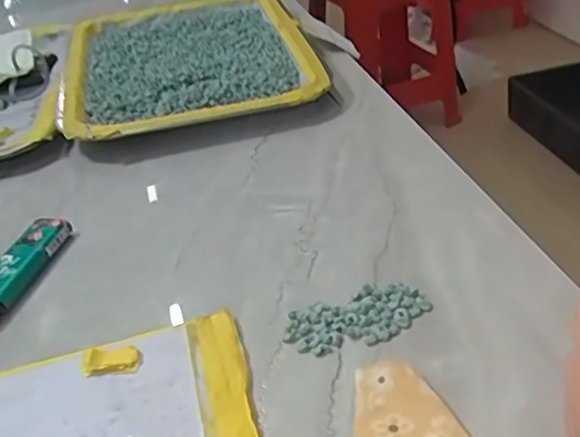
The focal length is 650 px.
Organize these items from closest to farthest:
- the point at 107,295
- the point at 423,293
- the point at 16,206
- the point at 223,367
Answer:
the point at 223,367 < the point at 423,293 < the point at 107,295 < the point at 16,206

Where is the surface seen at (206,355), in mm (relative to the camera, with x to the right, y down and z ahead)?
(-35, 58, 273)

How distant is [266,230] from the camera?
35.3cm

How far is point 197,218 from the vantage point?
373 millimetres

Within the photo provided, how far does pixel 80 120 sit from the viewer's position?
1.477 ft

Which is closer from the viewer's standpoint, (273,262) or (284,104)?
(273,262)

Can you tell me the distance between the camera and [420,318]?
0.28m

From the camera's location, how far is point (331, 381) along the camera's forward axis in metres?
0.26

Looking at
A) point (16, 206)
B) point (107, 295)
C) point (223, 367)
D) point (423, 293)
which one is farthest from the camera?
point (16, 206)

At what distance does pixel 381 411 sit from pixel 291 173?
19.0 centimetres

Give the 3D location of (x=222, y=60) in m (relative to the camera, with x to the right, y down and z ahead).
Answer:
(-0.054, -0.127, 0.532)

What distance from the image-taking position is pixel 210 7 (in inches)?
25.53

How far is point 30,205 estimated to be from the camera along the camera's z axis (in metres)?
0.41

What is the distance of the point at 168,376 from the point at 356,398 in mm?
78

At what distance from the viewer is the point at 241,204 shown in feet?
1.24

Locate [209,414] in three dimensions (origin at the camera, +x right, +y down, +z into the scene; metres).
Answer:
(-0.031, 0.075, 0.249)

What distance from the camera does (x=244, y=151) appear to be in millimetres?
429

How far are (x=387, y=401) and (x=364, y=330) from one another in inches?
1.60

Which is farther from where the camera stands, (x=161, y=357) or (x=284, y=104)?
(x=284, y=104)

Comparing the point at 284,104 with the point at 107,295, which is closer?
the point at 107,295

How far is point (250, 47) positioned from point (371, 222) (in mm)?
269

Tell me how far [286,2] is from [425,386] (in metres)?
0.49

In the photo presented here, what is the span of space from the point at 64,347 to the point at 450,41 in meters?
2.08
